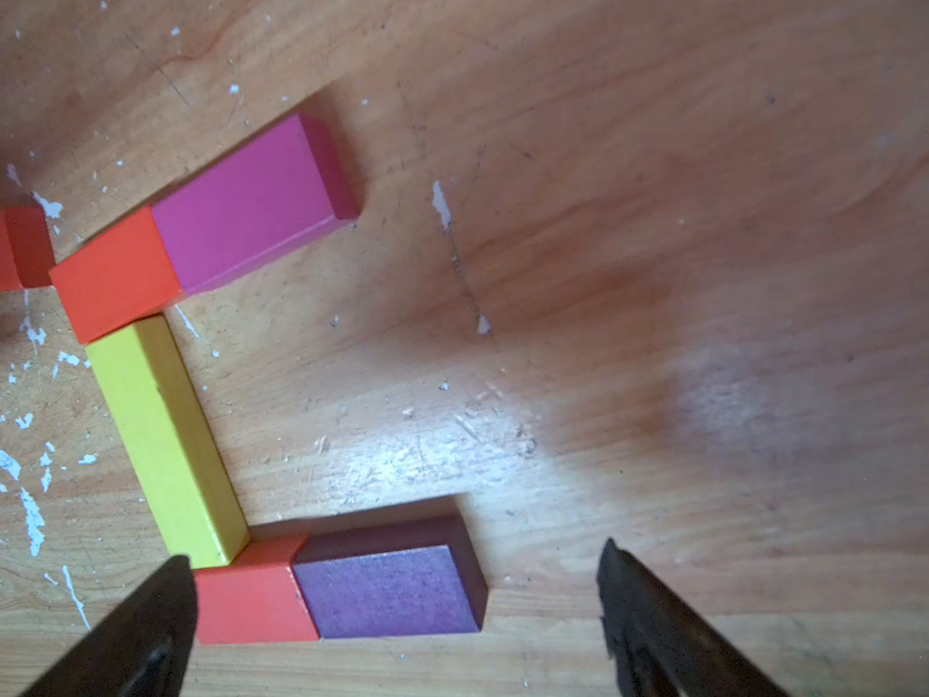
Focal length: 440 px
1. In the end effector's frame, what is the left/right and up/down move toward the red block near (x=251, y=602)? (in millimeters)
55 millimeters to the left, 69 millimeters down
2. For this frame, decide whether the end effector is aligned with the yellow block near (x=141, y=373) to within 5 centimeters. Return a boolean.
False
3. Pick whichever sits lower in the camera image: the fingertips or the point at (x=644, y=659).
The point at (x=644, y=659)
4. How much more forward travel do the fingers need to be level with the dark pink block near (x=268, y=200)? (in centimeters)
6.4 centimeters
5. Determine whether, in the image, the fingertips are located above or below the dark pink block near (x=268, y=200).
Below
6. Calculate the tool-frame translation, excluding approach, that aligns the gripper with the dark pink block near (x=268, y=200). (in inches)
1.5 inches to the left, 2.4 inches up
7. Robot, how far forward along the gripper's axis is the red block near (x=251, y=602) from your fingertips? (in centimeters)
4.0 centimeters
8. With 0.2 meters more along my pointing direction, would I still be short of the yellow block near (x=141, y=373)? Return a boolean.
False
